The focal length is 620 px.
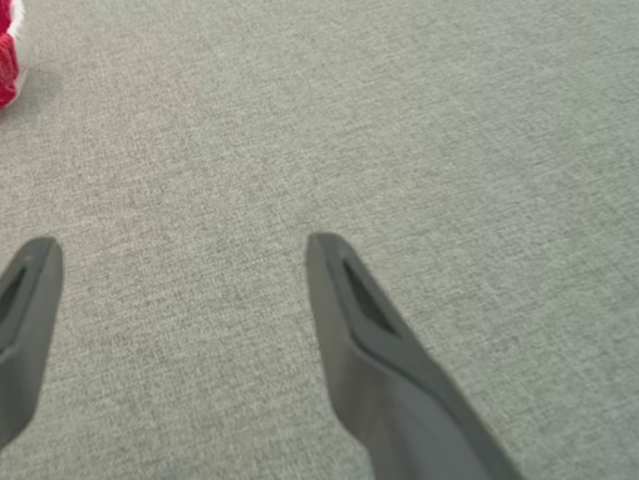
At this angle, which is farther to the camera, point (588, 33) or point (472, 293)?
point (588, 33)

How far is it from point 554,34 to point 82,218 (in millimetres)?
203

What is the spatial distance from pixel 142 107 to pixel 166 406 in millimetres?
127

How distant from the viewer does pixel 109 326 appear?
0.167m

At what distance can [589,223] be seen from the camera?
20.5cm

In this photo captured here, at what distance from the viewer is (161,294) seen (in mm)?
175

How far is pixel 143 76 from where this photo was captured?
248 mm

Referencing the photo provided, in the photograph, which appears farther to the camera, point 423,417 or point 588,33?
point 588,33

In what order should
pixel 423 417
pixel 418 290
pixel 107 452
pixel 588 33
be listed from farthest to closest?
1. pixel 588 33
2. pixel 418 290
3. pixel 107 452
4. pixel 423 417

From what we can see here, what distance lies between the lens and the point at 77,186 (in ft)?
0.664

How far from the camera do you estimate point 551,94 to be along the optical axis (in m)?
0.246

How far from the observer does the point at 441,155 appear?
0.221m

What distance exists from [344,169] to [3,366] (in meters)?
0.152

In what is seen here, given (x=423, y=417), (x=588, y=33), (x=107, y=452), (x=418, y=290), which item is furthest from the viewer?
(x=588, y=33)

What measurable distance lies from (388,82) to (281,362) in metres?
0.128

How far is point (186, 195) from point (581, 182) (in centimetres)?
12.3

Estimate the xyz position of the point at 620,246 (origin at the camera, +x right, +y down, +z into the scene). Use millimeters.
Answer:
(82, 1, 198)

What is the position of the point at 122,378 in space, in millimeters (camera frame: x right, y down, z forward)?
(-51, 37, 158)

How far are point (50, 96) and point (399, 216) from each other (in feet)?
0.485

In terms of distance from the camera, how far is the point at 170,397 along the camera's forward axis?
0.156 meters

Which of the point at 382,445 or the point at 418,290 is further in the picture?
the point at 418,290

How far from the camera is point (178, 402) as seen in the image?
0.156m

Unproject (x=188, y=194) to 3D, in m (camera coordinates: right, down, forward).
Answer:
(-0.043, -0.015, 0.203)
